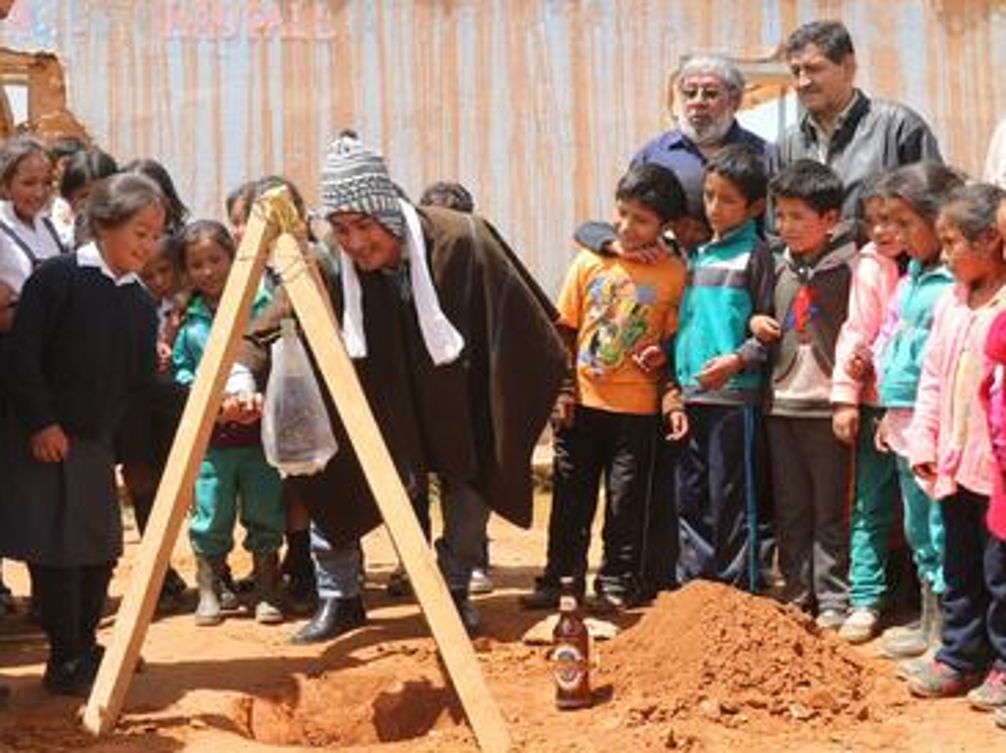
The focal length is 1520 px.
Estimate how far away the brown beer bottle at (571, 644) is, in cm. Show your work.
Edge pixels: (567, 593), (573, 709)
Real size ≈ 34.8 cm
Size in pixels = √((573 − 567)² + (709 − 593)²) = 116 px
Depth = focal length × real size ÷ size in pixels = 1520 × 34.8 ÷ 116 = 456.0 cm
